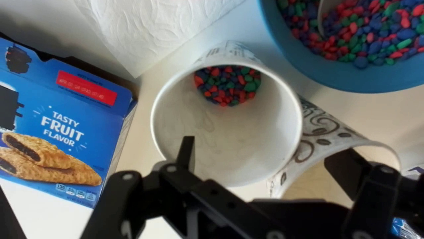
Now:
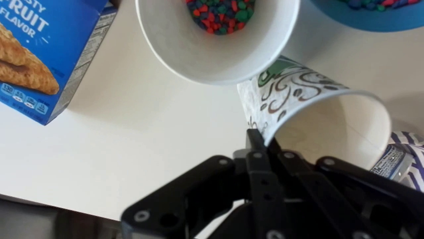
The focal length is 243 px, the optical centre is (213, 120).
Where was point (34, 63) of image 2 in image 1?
[78, 164]
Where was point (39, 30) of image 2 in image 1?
[77, 139]
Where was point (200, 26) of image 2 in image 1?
[213, 102]
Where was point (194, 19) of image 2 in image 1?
[207, 98]
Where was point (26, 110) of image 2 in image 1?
[78, 200]
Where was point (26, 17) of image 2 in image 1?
[65, 132]
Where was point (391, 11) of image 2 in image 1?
[401, 64]
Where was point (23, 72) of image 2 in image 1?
[70, 173]
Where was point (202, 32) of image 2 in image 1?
[216, 110]
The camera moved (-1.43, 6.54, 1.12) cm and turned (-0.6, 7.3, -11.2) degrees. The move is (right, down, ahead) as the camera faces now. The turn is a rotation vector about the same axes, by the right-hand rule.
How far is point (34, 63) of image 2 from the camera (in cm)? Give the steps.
In image 1: (78, 164)
Lens distortion: small
Without the rotation = (78, 164) rotated by (0.6, -7.3, 11.2) degrees = (28, 133)
Disparity in y = 133 - 63 = 70 px
Pixels from centre = 133 - 120 = 13 px
Depth = (focal length * move down - pixels from centre * move ahead) / disparity = (243 * 6.54 - 13 * 1.12) / 70 = (1589.22 - 14.56) / 70 = 1574.66 / 70 = 22.5 cm
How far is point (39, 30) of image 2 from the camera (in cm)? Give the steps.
In image 1: (77, 139)
Lens distortion: small
Without the rotation = (77, 139) rotated by (0.6, -7.3, 11.2) degrees = (32, 106)
Disparity in y = 106 - 30 = 76 px
Pixels from centre = 106 - 120 = -14 px
Depth = (focal length * move down - pixels from centre * move ahead) / disparity = (243 * 6.54 - (-14) * 1.12) / 76 = (1589.22 - (-15.68)) / 76 = 1604.9 / 76 = 21.1 cm
